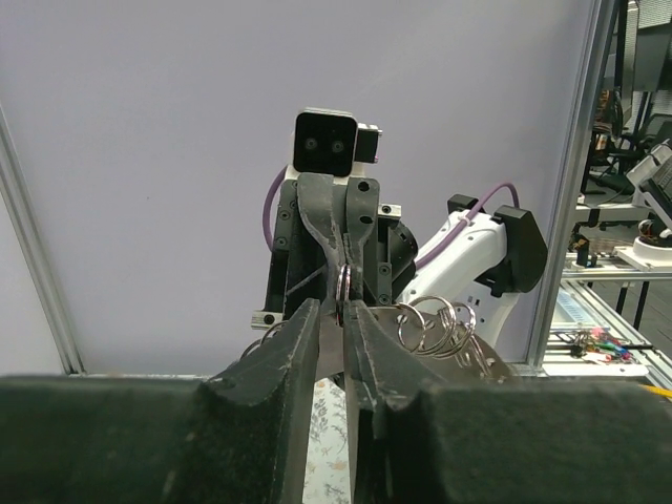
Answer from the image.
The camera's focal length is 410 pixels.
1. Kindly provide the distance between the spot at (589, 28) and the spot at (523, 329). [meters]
0.554 m
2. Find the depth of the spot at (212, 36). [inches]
26.1 in
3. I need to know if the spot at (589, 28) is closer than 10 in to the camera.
no
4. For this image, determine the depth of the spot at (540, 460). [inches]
1.2 in
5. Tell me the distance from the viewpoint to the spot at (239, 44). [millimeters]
667 mm
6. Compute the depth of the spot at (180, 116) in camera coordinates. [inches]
28.2 in
